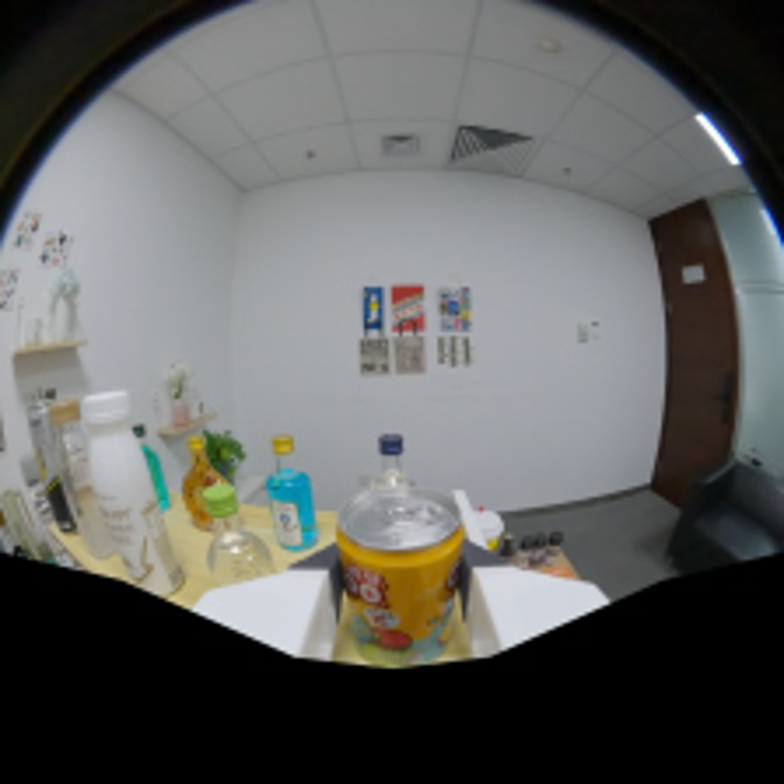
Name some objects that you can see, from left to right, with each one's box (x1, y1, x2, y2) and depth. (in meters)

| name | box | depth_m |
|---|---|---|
| green bottle | [133, 424, 172, 511] | 0.251 |
| glass bottle with wooden cap | [182, 438, 228, 532] | 0.232 |
| clear bottle with green cap | [203, 483, 276, 584] | 0.125 |
| green potted plant | [203, 430, 245, 483] | 1.298 |
| blue liquid bottle | [266, 434, 318, 550] | 0.219 |

